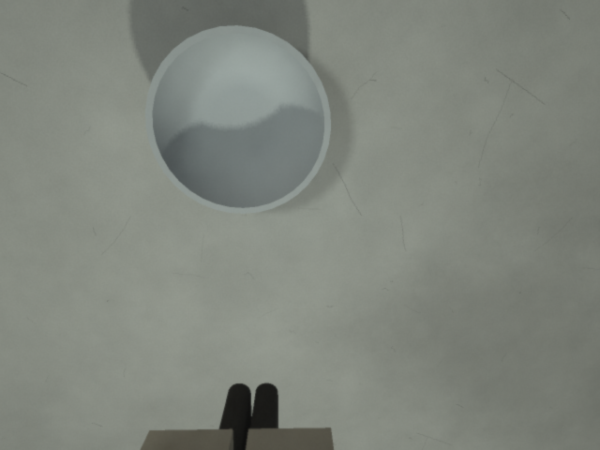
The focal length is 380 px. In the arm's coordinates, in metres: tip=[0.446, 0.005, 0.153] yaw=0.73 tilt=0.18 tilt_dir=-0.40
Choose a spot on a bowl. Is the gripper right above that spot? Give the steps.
Bowl: at (238, 119)
Going straight down, the gripper lands at: (257, 217)
Offset right in the image ≈ -0.007 m
Offset up in the image ≈ 0.055 m
Image right, in the arm's axes = (cos(yaw), sin(yaw)) = (cos(0.73), sin(0.73)) = (0.745, 0.667)
Image up, in the arm's axes = (-sin(yaw), cos(yaw)) = (-0.667, 0.745)
Move = offset right × image right + offset up × image up = -0.007 × (0.745, 0.667) + 0.055 × (-0.667, 0.745) = (-0.042, 0.036) m
New position = tip + move = (0.446, 0.005) + (-0.042, 0.036) = (0.404, 0.041) m
Distance to move = √((-0.042)² + 0.036²) = 0.055 m
Lined up (within 0.02 m)? 0.055 ≥ 0.02, so no
